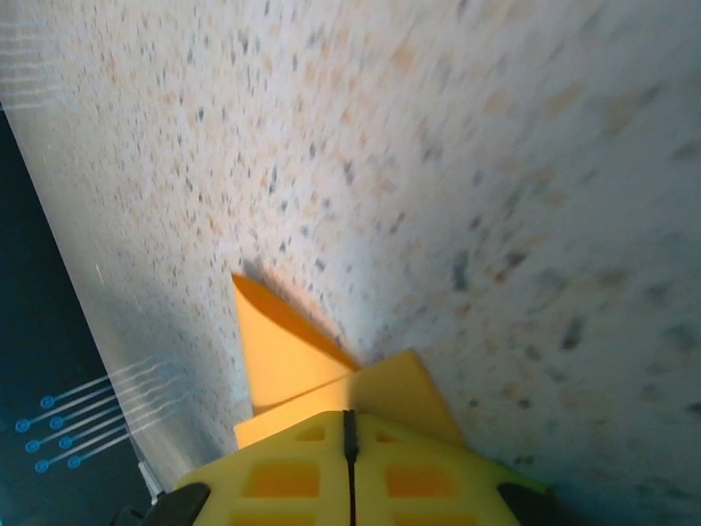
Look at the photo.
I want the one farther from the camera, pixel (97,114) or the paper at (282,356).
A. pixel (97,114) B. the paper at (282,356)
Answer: A
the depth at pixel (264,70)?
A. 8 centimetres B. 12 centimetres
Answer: A
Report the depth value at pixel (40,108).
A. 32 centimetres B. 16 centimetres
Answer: A
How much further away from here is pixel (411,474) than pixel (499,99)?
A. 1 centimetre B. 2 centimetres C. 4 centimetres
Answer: B
